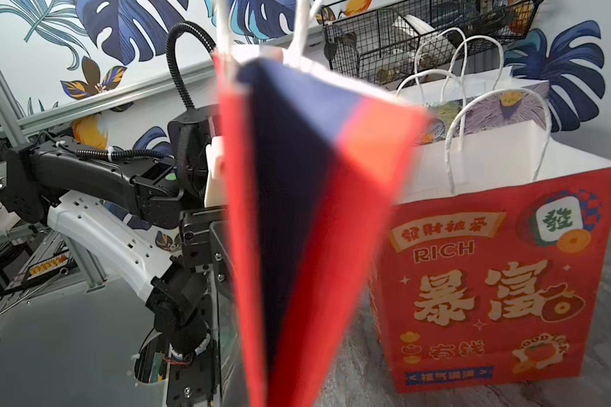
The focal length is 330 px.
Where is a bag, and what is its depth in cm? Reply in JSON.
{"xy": [484, 281], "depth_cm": 34.8}
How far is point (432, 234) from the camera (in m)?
0.329
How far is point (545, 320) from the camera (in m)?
0.360
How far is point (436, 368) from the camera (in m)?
0.406
